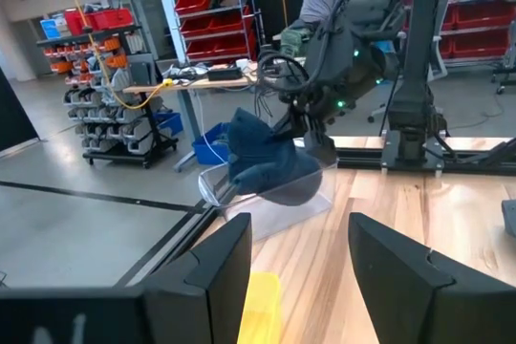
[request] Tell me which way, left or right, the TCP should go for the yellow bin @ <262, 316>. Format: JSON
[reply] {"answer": "left"}
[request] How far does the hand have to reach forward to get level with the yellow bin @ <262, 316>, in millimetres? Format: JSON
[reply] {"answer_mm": 237}
